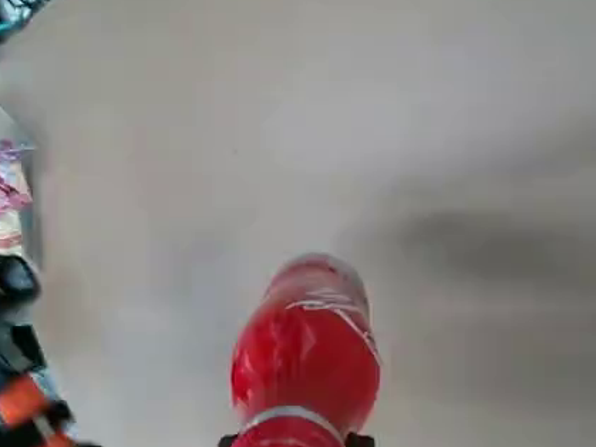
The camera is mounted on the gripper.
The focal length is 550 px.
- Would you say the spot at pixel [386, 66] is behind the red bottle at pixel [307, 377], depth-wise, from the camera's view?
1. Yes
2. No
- 1
